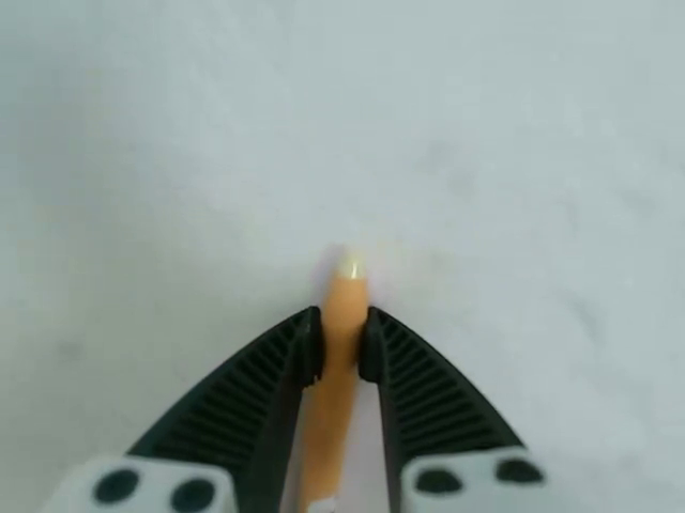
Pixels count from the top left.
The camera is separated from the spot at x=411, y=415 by 95 mm.
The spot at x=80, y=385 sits 162 mm from the camera.
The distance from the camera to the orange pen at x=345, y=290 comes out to 142 mm.
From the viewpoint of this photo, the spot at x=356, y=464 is 165 mm away.
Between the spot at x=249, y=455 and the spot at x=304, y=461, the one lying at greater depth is the spot at x=304, y=461.
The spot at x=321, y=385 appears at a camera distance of 140 mm.
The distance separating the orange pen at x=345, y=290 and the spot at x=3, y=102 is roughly 112 mm.
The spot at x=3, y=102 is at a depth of 138 mm.
